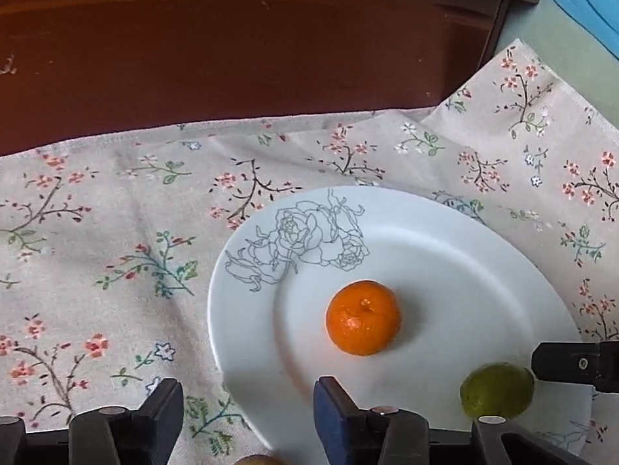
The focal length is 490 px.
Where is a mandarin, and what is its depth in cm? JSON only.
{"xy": [364, 320], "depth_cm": 20.5}
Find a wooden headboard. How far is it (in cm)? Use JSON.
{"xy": [48, 18], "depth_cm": 22.7}
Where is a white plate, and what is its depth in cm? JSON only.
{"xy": [477, 302], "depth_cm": 25.3}
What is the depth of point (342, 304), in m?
0.213
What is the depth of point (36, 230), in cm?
25.0
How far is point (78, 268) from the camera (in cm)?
23.5
